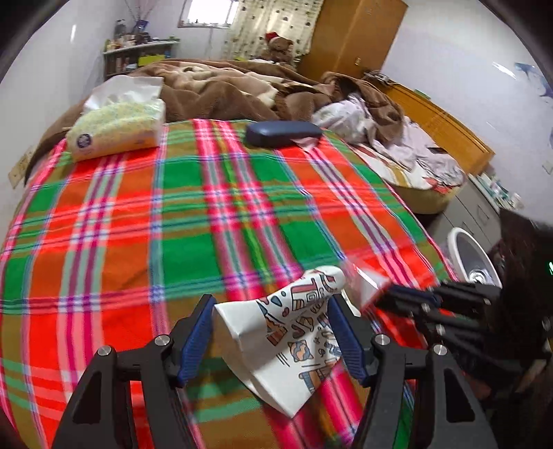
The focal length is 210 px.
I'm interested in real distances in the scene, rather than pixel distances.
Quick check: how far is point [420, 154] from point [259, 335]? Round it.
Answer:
roughly 135 centimetres
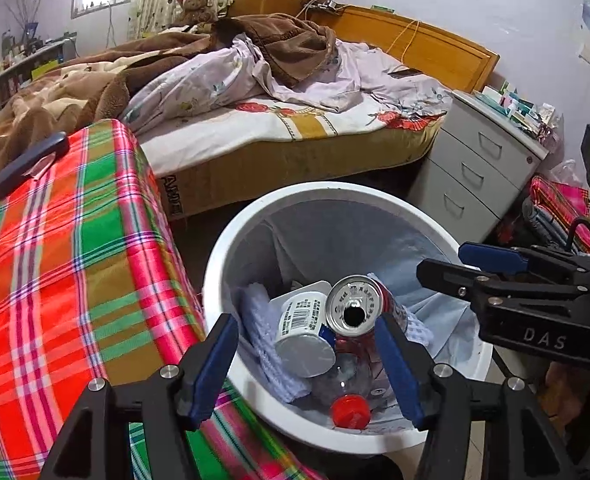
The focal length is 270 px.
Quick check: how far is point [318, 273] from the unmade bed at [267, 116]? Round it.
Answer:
roughly 47 centimetres
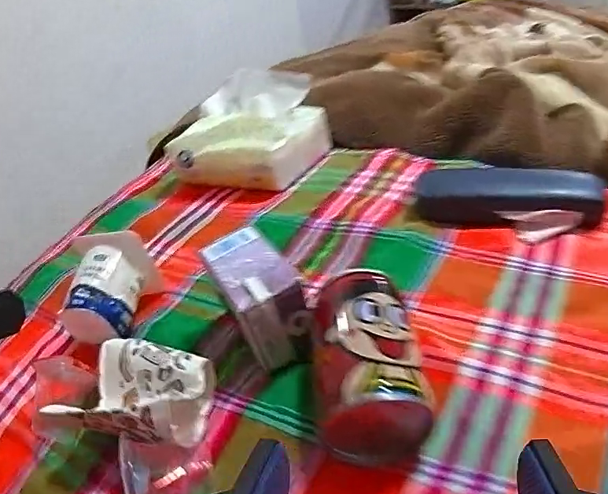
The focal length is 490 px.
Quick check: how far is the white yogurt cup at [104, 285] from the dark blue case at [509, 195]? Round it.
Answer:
roughly 29 centimetres
